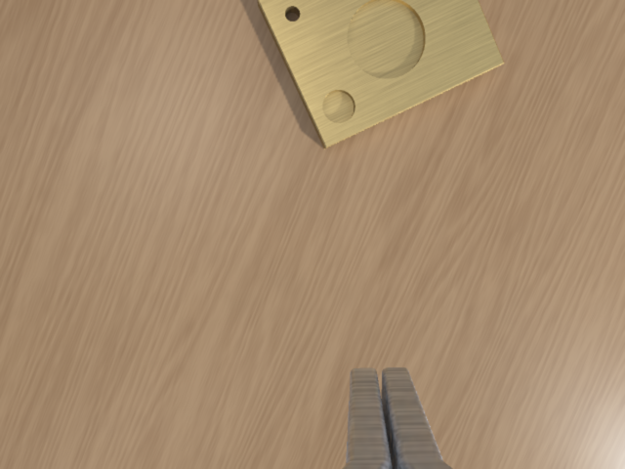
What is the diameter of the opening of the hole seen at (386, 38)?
1.4 in.
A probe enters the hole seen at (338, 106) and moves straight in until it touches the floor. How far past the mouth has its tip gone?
0.2 in.
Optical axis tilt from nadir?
7 degrees.
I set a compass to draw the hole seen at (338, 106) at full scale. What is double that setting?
0.6 in.
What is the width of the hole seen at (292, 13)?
0.3 in.
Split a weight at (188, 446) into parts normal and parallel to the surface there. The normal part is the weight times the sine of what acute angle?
90 degrees.
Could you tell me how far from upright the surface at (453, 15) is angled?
90 degrees.
